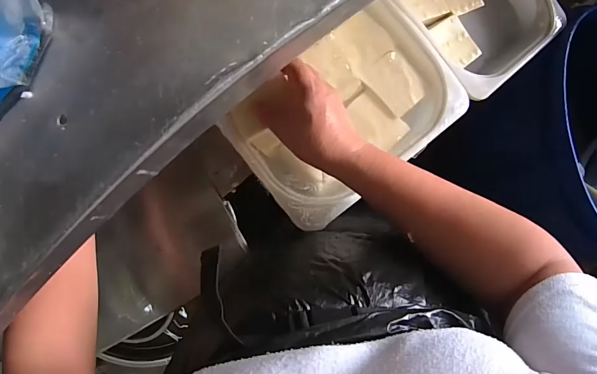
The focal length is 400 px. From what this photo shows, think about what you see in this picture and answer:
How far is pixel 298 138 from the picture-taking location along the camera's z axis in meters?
0.434

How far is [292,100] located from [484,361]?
321 mm

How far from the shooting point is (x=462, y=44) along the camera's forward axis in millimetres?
567

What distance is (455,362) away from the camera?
0.200 metres

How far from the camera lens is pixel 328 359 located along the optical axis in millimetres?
231

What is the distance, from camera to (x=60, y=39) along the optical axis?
120 millimetres

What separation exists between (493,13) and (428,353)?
62.6cm

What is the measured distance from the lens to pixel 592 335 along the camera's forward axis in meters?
0.203

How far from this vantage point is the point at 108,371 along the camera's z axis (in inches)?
53.52

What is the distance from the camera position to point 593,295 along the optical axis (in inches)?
9.83

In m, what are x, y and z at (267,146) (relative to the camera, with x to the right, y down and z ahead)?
(-0.040, -0.052, 0.512)

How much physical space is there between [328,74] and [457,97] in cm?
18.2

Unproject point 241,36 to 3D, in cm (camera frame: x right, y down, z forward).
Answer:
(-2.0, -5.2, 13.0)

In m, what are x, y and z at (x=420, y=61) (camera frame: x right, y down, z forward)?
(0.171, -0.177, 0.519)

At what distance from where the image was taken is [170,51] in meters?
0.126
